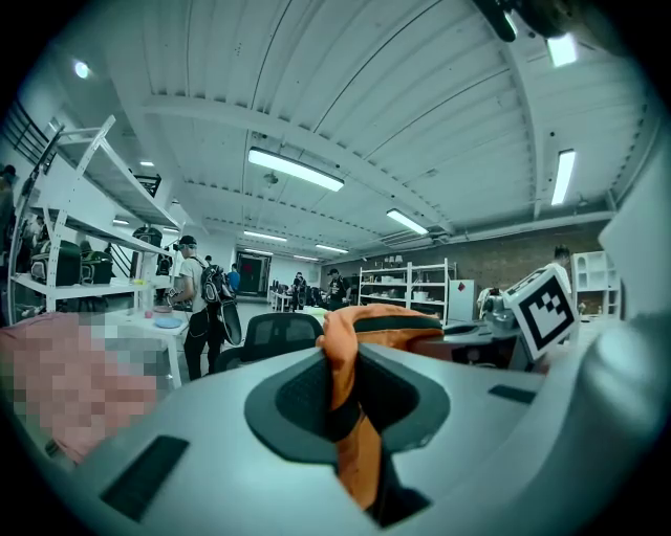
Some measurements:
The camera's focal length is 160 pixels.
Prompt: I want the depth gap: how far behind the surface at 342,130 is the surface at 307,236? Use feet. A rough figure will do.
Response: 12ft

Prompt: Who is nearer to the camera, the surface at 369,263 or the surface at 262,344?
Response: the surface at 262,344

Prompt: How far away from the viewer does the surface at 331,121 sit? Use feet. A rough figure will do.
Response: 4ft

Prompt: Depth reading at the surface at 444,231? Use feet. A rough figure will do.
Response: 11ft

